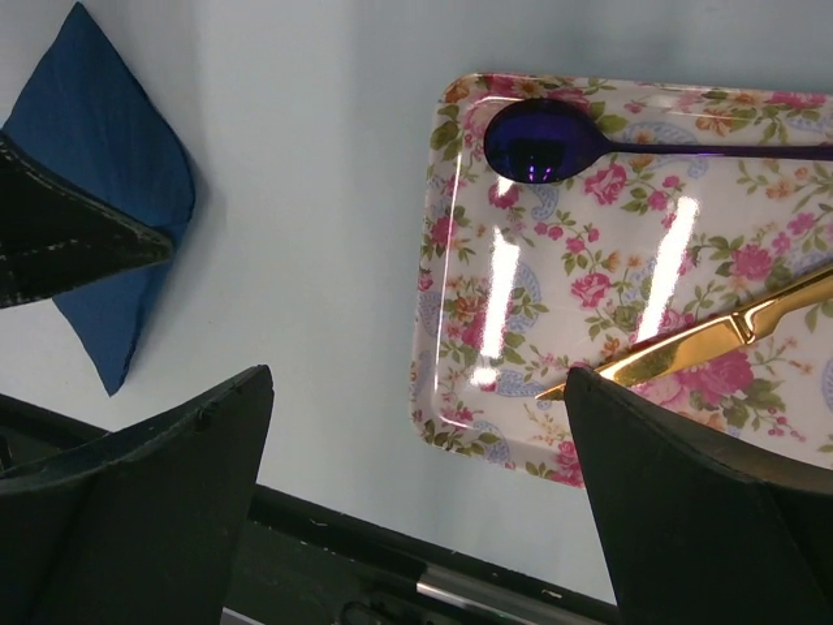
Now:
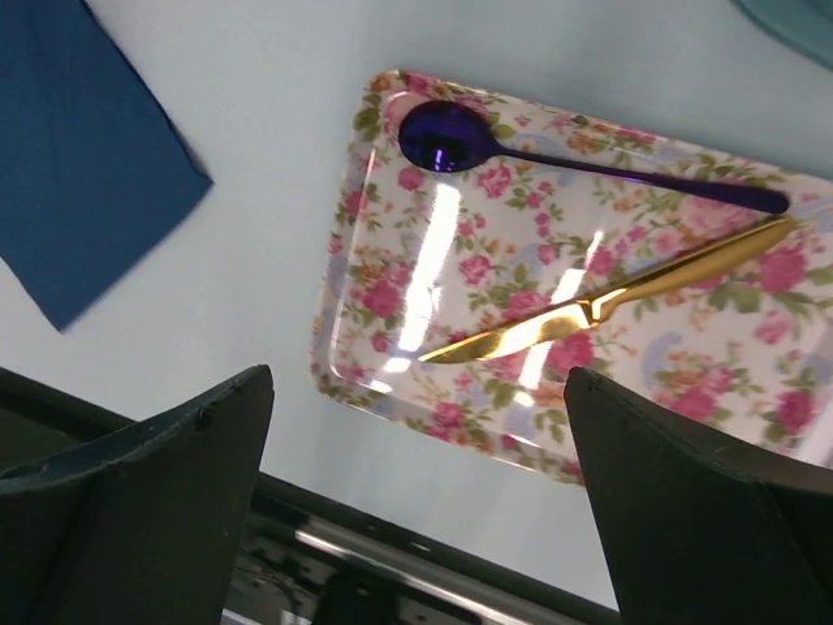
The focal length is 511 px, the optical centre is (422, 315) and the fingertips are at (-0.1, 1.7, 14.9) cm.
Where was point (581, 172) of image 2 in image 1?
[717, 158]
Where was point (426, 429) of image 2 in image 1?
[550, 473]
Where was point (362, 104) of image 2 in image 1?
[438, 119]
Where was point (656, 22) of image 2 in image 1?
out of view
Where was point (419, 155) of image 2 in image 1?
[509, 167]
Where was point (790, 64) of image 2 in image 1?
out of view
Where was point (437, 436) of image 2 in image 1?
[564, 481]
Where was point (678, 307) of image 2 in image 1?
out of view
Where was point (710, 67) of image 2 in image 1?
out of view
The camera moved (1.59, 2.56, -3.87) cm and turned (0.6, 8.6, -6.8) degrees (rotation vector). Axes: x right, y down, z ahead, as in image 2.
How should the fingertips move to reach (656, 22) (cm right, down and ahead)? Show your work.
Same point in image 1: out of view, so can't triangulate
Depth by eye ≈ 25.5 cm
Right of the camera ≈ 11.9 cm
Down from the camera ≈ -14.8 cm
From the fingertips = (right, down, depth) − fingertips = (11.9, -14.8, 25.5) − (-0.1, 1.7, 14.9) = (12.0, -16.5, 10.6) cm
Would closing now pinch that exact spot? no
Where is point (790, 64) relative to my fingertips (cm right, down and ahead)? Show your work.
Same point in image 1: out of view, so can't triangulate
Depth by eye ≈ 24.7 cm
Right of the camera ≈ 18.1 cm
Down from the camera ≈ -12.3 cm
From the fingertips = (right, down, depth) − fingertips = (18.1, -12.3, 24.7) − (-0.1, 1.7, 14.9) = (18.2, -14.0, 9.8) cm
Would closing now pinch that exact spot? no
